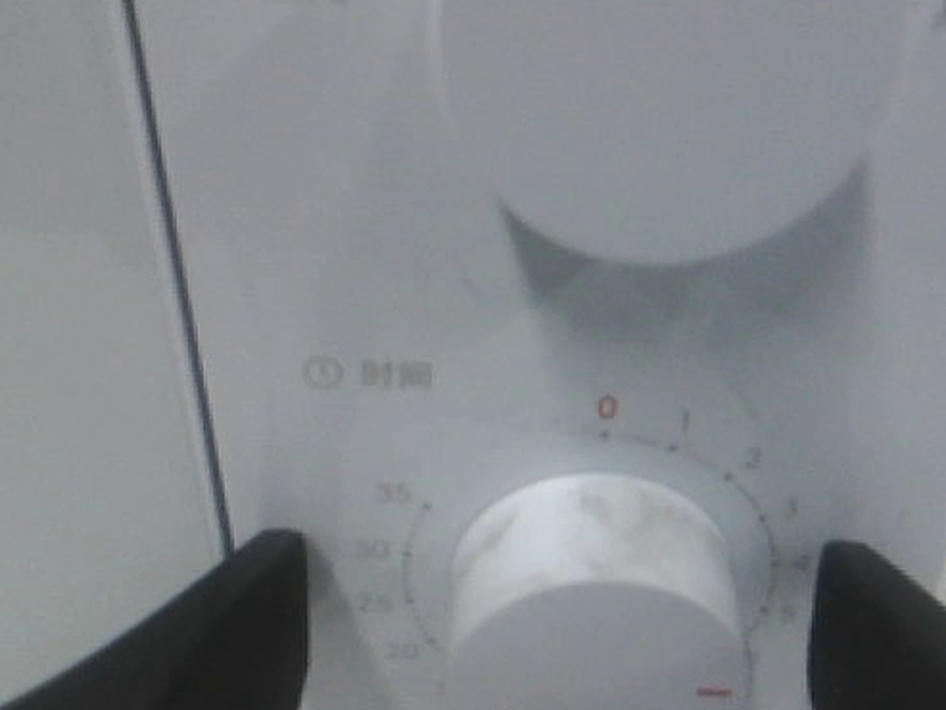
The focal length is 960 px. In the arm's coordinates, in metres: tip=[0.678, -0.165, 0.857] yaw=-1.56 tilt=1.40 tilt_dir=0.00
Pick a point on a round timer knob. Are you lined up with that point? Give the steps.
Round timer knob: pixel (597, 597)
Spot straight below the gripper: (571, 599)
Error right in the picture ≈ 0.001 m
Error up in the picture ≈ -0.012 m
Picture right, in the arm's axes = (cos(yaw), sin(yaw)) = (cos(-1.56), sin(-1.56)) = (0.011, -1.000)
Picture up, in the arm's axes = (-sin(yaw), cos(yaw)) = (1.000, 0.011)
Move = error right × picture right + error up × picture up = 0.001 × (0.011, -1.000) + (-0.012) × (1.000, 0.011) = (-0.012, -0.001) m
Goal = tip + move = (0.678, -0.165) + (-0.012, -0.001) = (0.666, -0.166) m
Distance to move = √((-0.012)² + (-0.001)²) = 0.012 m
Lined up (within 0.02 m)? 0.012 < 0.02, so yes
